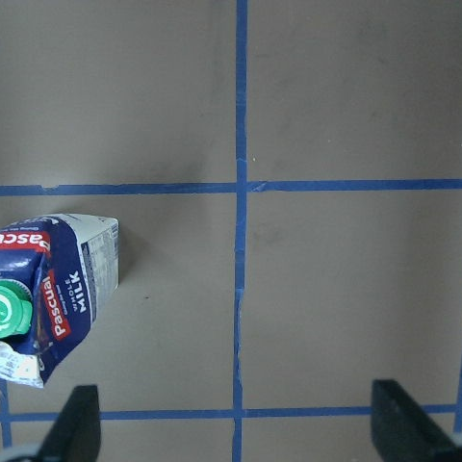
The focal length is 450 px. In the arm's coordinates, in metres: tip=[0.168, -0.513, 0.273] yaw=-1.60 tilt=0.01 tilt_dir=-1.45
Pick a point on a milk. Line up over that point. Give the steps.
Milk: at (33, 297)
Going straight down, the gripper lands at: (209, 258)
Error right in the picture ≈ -0.105 m
Error up in the picture ≈ 0.012 m (measured in the arm's xy plane; from this camera angle, the point appears below the landing spot)
Picture right, in the arm's axes = (cos(yaw), sin(yaw)) = (cos(-1.60), sin(-1.60)) = (-0.029, -1.000)
Picture up, in the arm's axes = (-sin(yaw), cos(yaw)) = (1.000, -0.029)
Move = error right · picture right + error up · picture up = -0.105 · (-0.029, -1.000) + 0.012 · (1.000, -0.029) = (0.015, 0.105) m
Target = tip + move = (0.168, -0.513) + (0.015, 0.105) = (0.183, -0.408) m
Length of the move = √(0.015² + 0.105²) = 0.106 m
Lined up before moving (within 0.02 m)? 0.106 ≥ 0.02, so no
